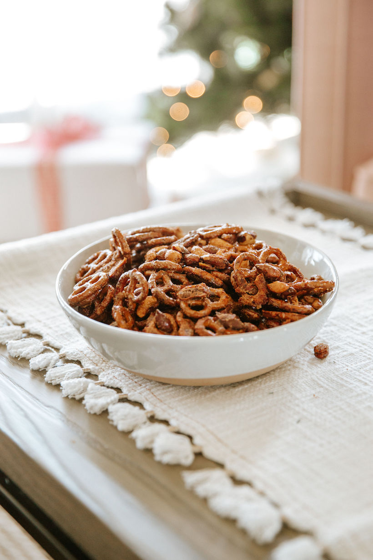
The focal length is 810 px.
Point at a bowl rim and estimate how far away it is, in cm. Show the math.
Pixel: (192, 339)
Edges: (60, 303), (337, 292)
Size in pixels = √((337 − 60)² + (303 − 292)²) = 277 px
True size ≈ 19.8 cm
Depth = focal length × true size ÷ size in pixels = 810 × 19.8 ÷ 277 = 57.9 cm
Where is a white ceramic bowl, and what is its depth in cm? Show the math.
Pixel: (204, 350)
Edges: (87, 341), (329, 314)
Size in pixels = √((329 − 87)² + (341 − 314)²) = 244 px
True size ≈ 17.4 cm
Depth = focal length × true size ÷ size in pixels = 810 × 17.4 ÷ 244 = 57.8 cm
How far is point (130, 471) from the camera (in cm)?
53.4
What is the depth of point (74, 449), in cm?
55.2
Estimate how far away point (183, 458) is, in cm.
54.0
